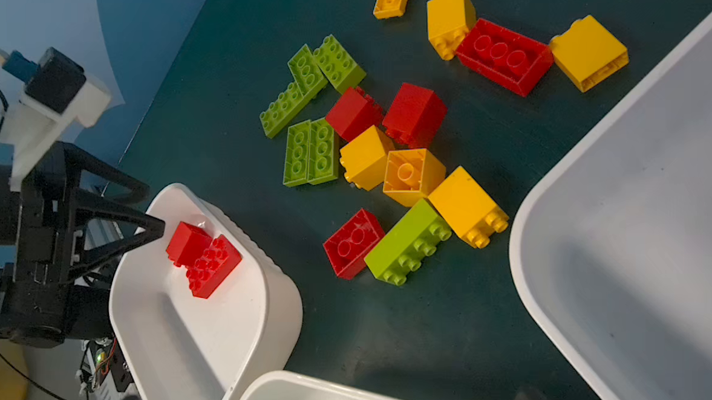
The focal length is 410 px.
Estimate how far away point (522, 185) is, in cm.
28.7
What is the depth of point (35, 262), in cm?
28.6
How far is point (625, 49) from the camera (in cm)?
26.0
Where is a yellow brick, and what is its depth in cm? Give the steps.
Pixel: (366, 151)
Edge pixels: (345, 177), (391, 141)
Size in the image = sqrt((391 - 345)^2 + (177 - 141)^2) = 58 px
Real size ≈ 4.9 cm
Depth = focal length * real size / size in the image = 410 * 4.9 / 58 = 34.6 cm
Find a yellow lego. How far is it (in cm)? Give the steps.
Pixel: (588, 53)
Edge pixels: (569, 28), (606, 76)
Size in the image = sqrt((606 - 569)^2 + (76 - 28)^2) = 61 px
Real size ≈ 4.0 cm
Depth = focal length * real size / size in the image = 410 * 4.0 / 61 = 26.9 cm
